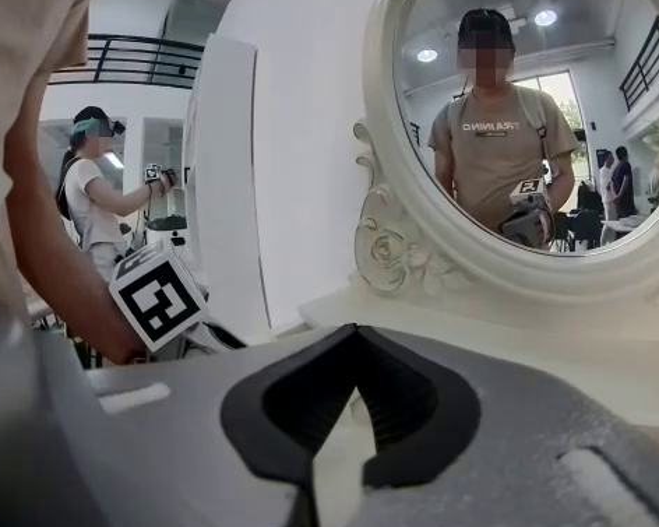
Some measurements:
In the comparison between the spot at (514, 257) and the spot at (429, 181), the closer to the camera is the spot at (514, 257).
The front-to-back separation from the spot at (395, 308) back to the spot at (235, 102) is 330 millimetres.
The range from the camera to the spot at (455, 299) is 272 millimetres.
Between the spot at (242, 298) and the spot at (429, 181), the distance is 817 millimetres.
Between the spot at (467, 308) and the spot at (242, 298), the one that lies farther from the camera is the spot at (242, 298).
